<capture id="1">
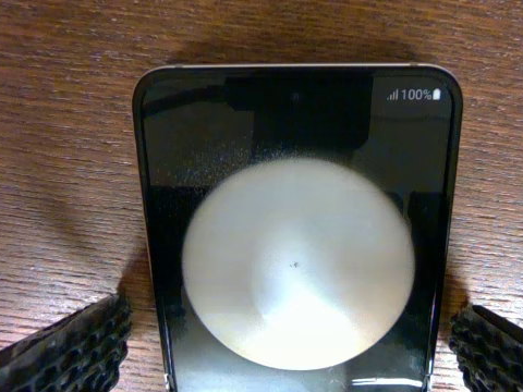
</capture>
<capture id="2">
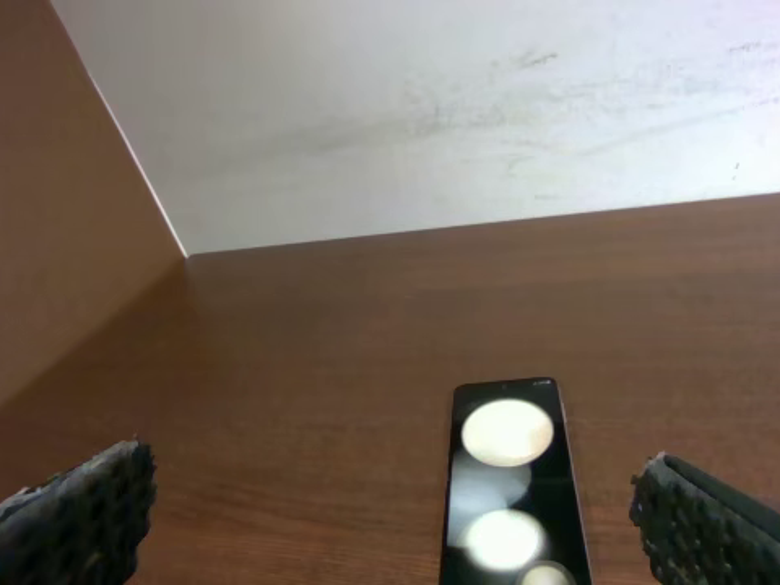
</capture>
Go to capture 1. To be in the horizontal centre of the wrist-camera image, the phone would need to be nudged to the left.
